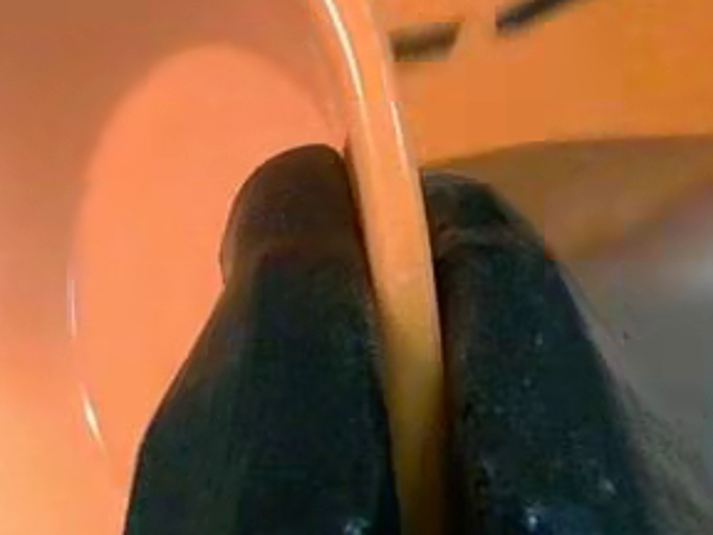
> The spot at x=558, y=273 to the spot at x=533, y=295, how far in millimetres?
Roughly 5 millimeters.
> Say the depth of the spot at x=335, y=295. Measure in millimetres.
Roughly 67 millimeters.
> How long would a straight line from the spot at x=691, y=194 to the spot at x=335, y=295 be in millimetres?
Roughly 169 millimeters.
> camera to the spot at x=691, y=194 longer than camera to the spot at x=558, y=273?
Yes.
